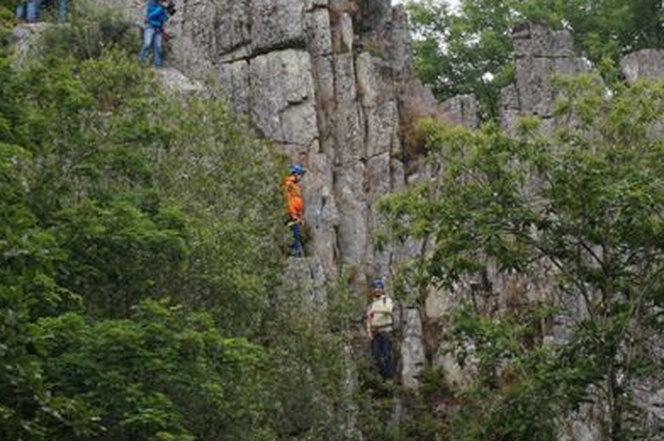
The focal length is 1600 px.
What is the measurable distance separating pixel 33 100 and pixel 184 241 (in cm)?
415

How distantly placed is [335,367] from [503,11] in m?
26.1

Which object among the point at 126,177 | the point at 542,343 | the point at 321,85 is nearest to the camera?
the point at 126,177

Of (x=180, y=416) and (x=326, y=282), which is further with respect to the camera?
(x=326, y=282)

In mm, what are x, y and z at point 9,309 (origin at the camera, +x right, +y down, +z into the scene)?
(-2038, 564, 10049)

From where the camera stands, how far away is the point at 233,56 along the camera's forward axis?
3934 cm

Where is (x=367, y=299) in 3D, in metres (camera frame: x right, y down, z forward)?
(0.78, 1.73, 35.11)

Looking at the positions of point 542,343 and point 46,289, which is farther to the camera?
point 542,343

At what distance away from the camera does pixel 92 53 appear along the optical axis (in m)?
35.8

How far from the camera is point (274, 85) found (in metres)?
38.4

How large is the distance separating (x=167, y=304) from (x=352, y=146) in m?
15.9

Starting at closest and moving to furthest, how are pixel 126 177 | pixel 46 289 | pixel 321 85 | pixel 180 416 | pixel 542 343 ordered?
1. pixel 46 289
2. pixel 180 416
3. pixel 126 177
4. pixel 542 343
5. pixel 321 85

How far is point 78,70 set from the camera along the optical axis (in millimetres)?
29269

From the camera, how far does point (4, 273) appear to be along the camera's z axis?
10349mm

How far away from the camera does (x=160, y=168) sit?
89.3ft

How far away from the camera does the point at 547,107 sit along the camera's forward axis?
126ft

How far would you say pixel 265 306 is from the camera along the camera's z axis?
2727cm

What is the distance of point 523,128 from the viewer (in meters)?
25.7

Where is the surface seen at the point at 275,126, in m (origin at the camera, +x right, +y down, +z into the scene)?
(-1.33, -2.23, 37.87)

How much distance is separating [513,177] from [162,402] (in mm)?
9091

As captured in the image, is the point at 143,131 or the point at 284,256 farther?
the point at 284,256

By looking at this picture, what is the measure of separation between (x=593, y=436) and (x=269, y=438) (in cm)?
927

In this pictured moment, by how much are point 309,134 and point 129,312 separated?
52.7ft
